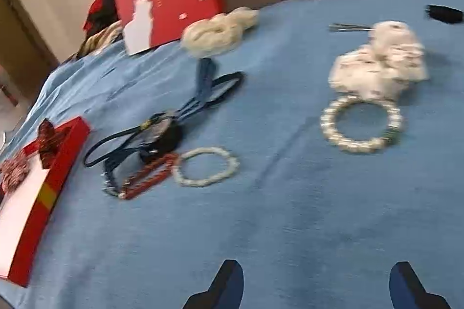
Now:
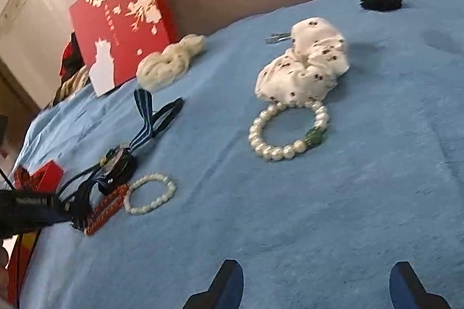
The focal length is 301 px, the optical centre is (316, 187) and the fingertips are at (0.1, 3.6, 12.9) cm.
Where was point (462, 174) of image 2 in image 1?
out of view
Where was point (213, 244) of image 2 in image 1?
[287, 228]
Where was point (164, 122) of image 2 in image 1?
[223, 95]
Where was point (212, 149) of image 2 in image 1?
[280, 131]
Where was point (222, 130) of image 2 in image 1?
[289, 113]
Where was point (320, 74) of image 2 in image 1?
[402, 78]
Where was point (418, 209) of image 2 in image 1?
out of view
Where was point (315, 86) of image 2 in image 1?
[393, 88]
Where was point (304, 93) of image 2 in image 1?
[384, 93]
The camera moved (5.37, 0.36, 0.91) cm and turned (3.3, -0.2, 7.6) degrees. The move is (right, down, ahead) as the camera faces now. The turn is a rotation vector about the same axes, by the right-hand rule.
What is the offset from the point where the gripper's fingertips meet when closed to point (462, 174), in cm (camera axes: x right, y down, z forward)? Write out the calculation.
In image 1: out of view, so can't triangulate
Depth ≈ 15.5 cm
Right of the camera ≈ 8.2 cm
Down from the camera ≈ -0.7 cm
From the fingertips = (right, down, depth) − fingertips = (8.2, -0.7, 15.5) − (0.1, 3.6, 12.9) = (8.1, -4.3, 2.6) cm
Would the fingertips close on that exact spot? no
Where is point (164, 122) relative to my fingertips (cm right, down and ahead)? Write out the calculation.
In image 1: (223, 95)
Lens distortion: too large to triangulate
Depth ≈ 28.8 cm
Right of the camera ≈ -16.3 cm
Down from the camera ≈ -6.9 cm
From the fingertips = (right, down, depth) − fingertips = (-16.3, -6.9, 28.8) − (0.1, 3.6, 12.9) = (-16.4, -10.5, 15.9) cm
Would the fingertips close on that exact spot? no
